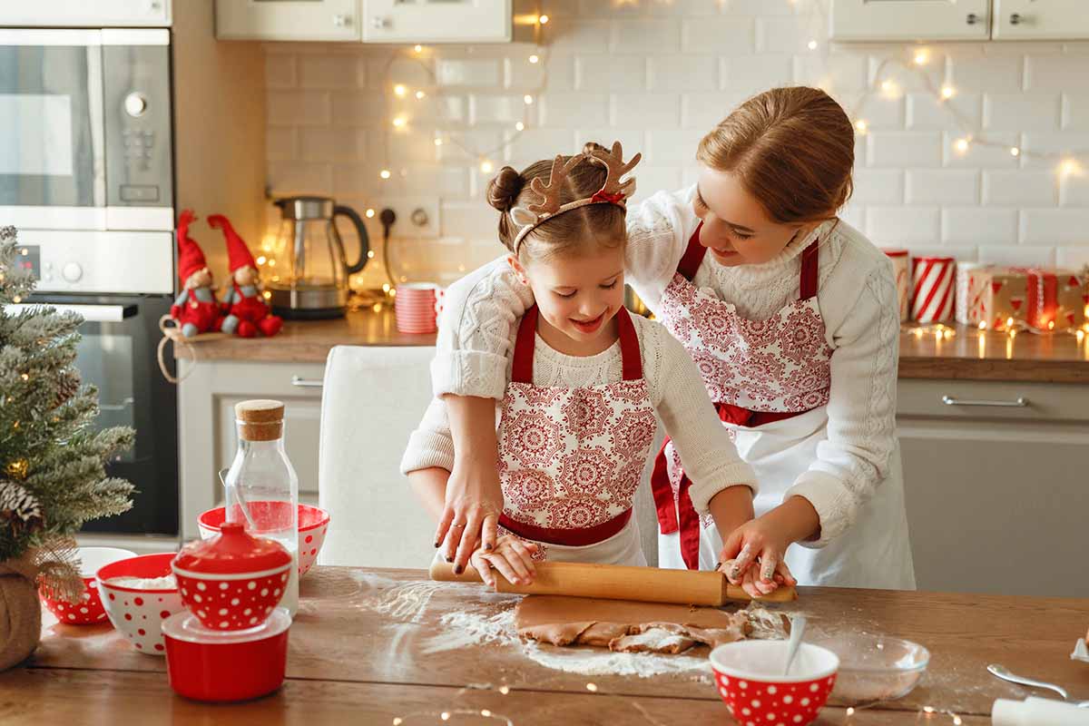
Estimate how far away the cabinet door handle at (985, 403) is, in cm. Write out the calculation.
Edge pixels: (941, 401), (1029, 403)
Actual size ≈ 20.0 cm
Apparent size = √((1029 - 941)² + (403 - 401)²) = 88 px
Focal length ≈ 1210 px
Distance = focal length · actual size / apparent size = 1210 · 20.0 / 88 = 275.0 cm
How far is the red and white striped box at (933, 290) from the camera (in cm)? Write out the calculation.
Edge pixels: (934, 256), (932, 324)
Actual size ≈ 18.3 cm
Apparent size = √((934 - 932)² + (324 - 256)²) = 68 px
Distance = focal length · actual size / apparent size = 1210 · 18.3 / 68 = 325.6 cm
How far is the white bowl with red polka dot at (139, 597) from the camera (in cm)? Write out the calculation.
Edge pixels: (146, 554), (145, 654)
Actual size ≈ 10.6 cm
Apparent size = √((146 - 145)² + (654 - 554)²) = 100 px
Distance = focal length · actual size / apparent size = 1210 · 10.6 / 100 = 128.3 cm
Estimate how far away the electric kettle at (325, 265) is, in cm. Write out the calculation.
Edge pixels: (317, 196), (317, 319)
Actual size ≈ 33.8 cm
Apparent size = 319 - 196 = 123 px
Distance = focal length · actual size / apparent size = 1210 · 33.8 / 123 = 332.5 cm
